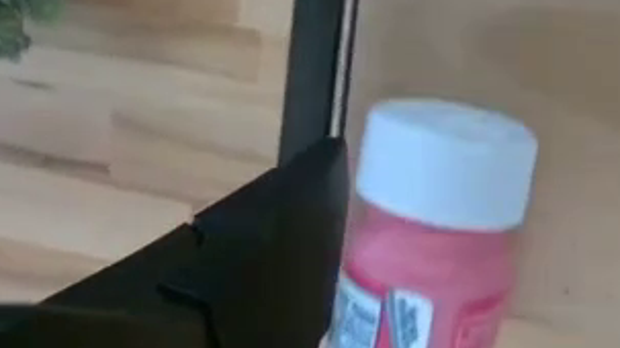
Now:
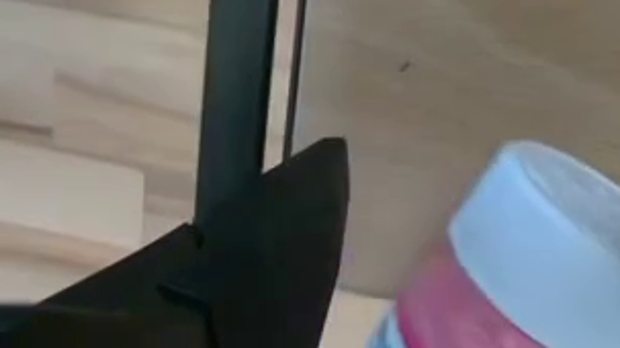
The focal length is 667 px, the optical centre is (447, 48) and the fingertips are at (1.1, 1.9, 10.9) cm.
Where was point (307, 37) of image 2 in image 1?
[357, 80]
